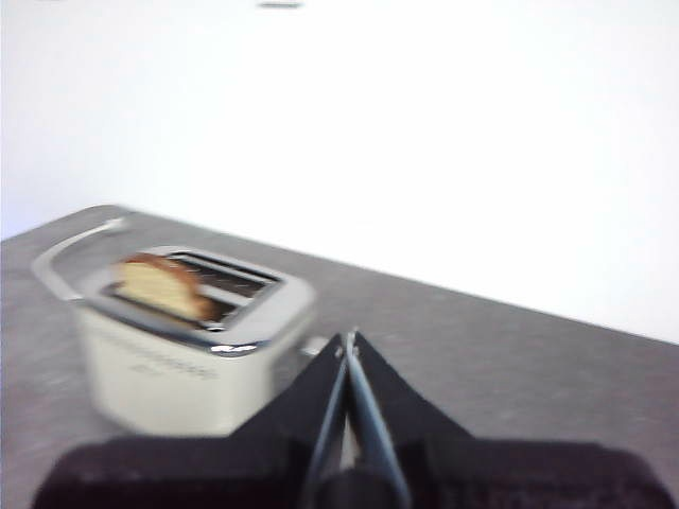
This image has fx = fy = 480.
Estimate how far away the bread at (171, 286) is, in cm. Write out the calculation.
Real size ≈ 10.0 cm
Edges: (118, 268), (208, 299)
Size in the image = sqrt((208 - 118)^2 + (299 - 268)^2) = 95 px
Depth = focal length * real size / size in the image = 480 * 10.0 / 95 = 50.5 cm
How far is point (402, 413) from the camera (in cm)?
8.7
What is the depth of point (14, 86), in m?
1.115
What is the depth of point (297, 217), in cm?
95.3
